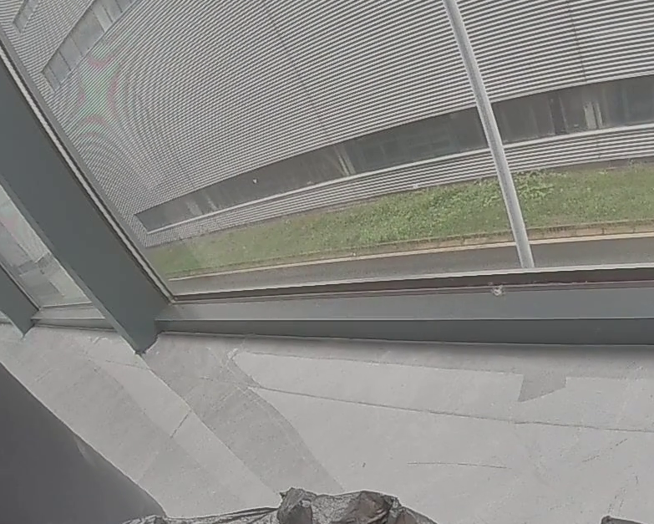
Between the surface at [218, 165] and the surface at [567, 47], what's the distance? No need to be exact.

About 58 cm.

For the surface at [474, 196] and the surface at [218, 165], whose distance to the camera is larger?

The surface at [218, 165].

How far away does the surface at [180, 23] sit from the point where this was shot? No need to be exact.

About 62 cm.

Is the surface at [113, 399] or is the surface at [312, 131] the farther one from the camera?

The surface at [113, 399].

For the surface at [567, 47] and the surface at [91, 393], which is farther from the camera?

The surface at [91, 393].

